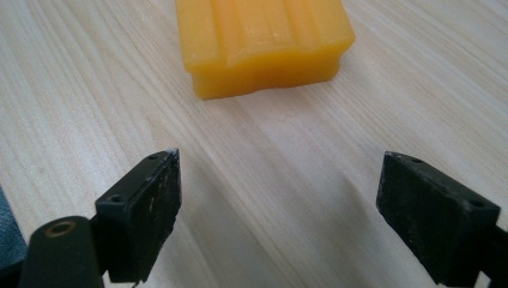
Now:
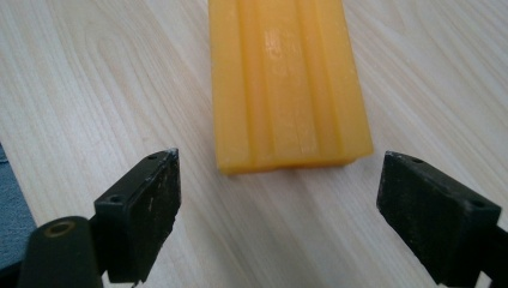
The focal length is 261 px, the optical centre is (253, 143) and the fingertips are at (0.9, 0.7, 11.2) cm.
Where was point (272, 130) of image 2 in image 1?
[241, 23]
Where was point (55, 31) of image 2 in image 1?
out of view
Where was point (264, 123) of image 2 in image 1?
[232, 19]
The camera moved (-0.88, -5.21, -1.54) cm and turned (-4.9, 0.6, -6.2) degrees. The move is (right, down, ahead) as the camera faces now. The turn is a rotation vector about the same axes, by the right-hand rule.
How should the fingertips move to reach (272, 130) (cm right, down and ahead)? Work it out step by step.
Same point in image 1: (241, 23)
Lens distortion: small
Corrected for the turn = (241, 23) rotated by (4.9, -0.6, 6.2) degrees = (253, -6)
Parallax in y = -6 - 130 = -136 px
Pixels from centre = -6 - 143 = -149 px
Depth = (focal length · move down - pixels from centre · move ahead) / parallax = (261 · (-5.21) - (-149) · (-1.54)) / (-136) = (-1359.81 - 229.46) / (-136) = -1589.27 / (-136) = 11.7 cm
Right of the camera = (x - centre x) · depth / focal length = (272 - 253) · 11.7 / 261 = 0.9 cm
Down from the camera = (y - centre y) · depth / focal length = (130 - 143) · 11.7 / 261 = -0.6 cm
From the fingertips = (right, down, depth) - fingertips = (0.9, -0.6, 11.7) - (0.9, 0.7, 11.2) = (0.0, -1.3, 0.5) cm
Between the fingers? maybe
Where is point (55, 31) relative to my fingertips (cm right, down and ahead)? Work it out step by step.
Same point in image 1: out of view, so can't triangulate
Depth by eye ≈ 15.9 cm
Right of the camera ≈ -12.2 cm
Down from the camera ≈ -6.9 cm
From the fingertips = (right, down, depth) - fingertips = (-12.2, -6.9, 15.9) - (0.9, 0.7, 11.2) = (-13.1, -7.6, 4.7) cm
Between the fingers? no
